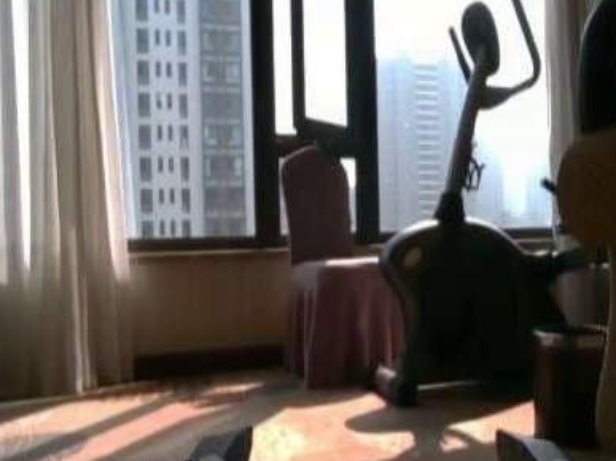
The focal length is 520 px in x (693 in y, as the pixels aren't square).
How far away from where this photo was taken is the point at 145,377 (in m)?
2.659

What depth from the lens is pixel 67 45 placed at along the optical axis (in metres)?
2.567

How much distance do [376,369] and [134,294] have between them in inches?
50.04

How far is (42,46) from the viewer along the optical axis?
254.9cm

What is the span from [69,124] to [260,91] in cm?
98.9

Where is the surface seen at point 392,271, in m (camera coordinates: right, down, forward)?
(0.342, 0.125, 2.069)

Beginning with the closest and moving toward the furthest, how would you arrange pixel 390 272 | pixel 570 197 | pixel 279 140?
1. pixel 570 197
2. pixel 390 272
3. pixel 279 140

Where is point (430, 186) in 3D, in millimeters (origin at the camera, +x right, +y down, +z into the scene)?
(764, -201, 3188)

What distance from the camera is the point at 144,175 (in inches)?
111.98

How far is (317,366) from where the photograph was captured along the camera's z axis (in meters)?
2.282

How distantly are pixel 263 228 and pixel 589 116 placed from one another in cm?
198.4

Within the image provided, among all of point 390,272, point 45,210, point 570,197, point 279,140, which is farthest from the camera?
point 279,140

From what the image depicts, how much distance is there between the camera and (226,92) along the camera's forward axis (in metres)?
2.963

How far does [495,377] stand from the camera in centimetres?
217.9

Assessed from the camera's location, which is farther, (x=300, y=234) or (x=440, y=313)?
(x=300, y=234)

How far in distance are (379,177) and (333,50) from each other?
623mm

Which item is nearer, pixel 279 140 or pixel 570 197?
pixel 570 197

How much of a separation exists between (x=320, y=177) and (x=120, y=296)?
3.651 ft

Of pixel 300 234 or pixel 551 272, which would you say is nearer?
pixel 551 272

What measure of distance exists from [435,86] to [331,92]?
0.675 meters

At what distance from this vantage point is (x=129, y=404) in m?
2.196

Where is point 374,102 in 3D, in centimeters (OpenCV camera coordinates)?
(40.1, -56.8, 309.7)

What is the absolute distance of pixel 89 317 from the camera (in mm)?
2548
